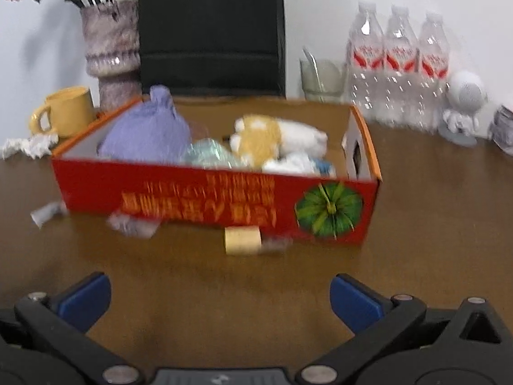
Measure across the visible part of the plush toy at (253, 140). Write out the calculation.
True size ≈ 6.1 cm
Edges: (230, 138), (280, 144)
Size in the image = √((280 − 230)² + (144 − 138)²) = 50 px
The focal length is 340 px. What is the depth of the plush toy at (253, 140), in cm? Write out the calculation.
Depth = focal length × true size / size in the image = 340 × 6.1 / 50 = 41.5 cm
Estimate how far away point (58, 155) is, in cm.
34.3
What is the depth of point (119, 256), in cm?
30.1
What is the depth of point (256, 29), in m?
0.49
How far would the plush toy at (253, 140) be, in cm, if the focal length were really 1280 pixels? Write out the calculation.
Depth = focal length × true size / size in the image = 1280 × 6.1 / 50 = 156.2 cm
